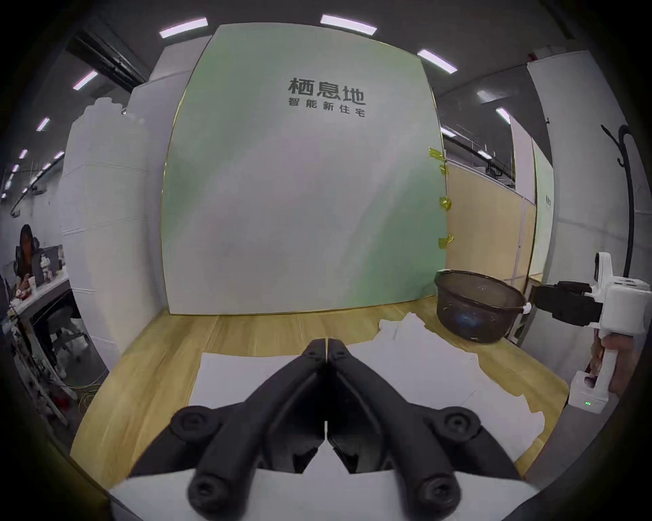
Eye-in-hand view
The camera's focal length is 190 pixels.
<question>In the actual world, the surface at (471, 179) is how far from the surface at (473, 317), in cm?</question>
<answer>80.8cm</answer>
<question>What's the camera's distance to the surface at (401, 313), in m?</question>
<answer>0.674m</answer>
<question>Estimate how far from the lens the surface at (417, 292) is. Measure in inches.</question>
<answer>30.6in</answer>
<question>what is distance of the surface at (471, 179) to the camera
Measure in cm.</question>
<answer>80.9cm</answer>
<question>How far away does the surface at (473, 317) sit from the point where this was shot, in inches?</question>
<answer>17.6in</answer>
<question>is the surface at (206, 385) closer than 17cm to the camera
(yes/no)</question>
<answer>No</answer>
